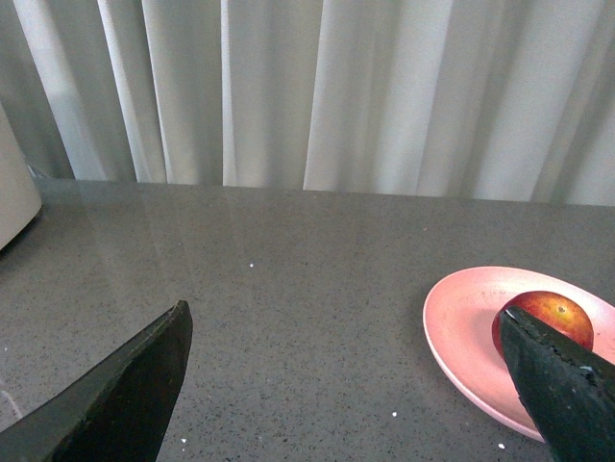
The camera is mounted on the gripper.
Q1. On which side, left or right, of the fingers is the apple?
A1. Right

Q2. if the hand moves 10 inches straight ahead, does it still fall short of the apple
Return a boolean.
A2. False

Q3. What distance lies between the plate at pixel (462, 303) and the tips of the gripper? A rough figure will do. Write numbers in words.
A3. Sixteen inches

